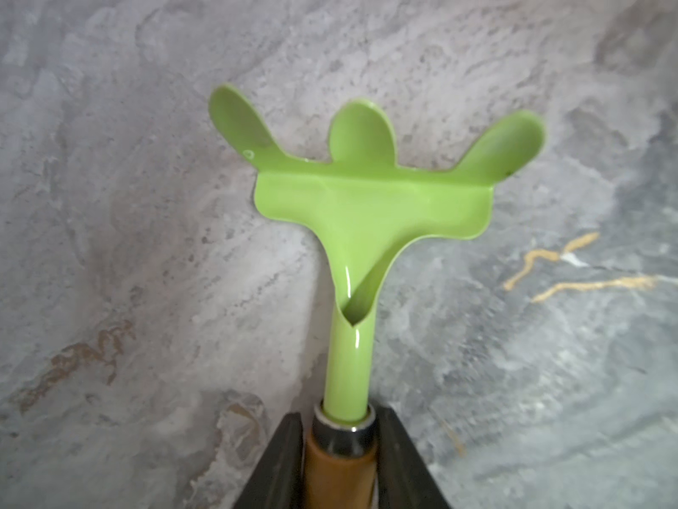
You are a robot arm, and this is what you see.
please estimate depth for the light green hand rake at (x=362, y=207)
Round it. Around 9 centimetres.
Determine whether point (x=511, y=342) is positioned farther from the camera than point (x=96, y=263). No.
Need depth of point (x=336, y=337) from the camera. Round it. Around 9 centimetres.
I'd like to know the distance between point (x=353, y=346) and the light green hand rake at (x=362, y=207). Round it. Around 4 centimetres.
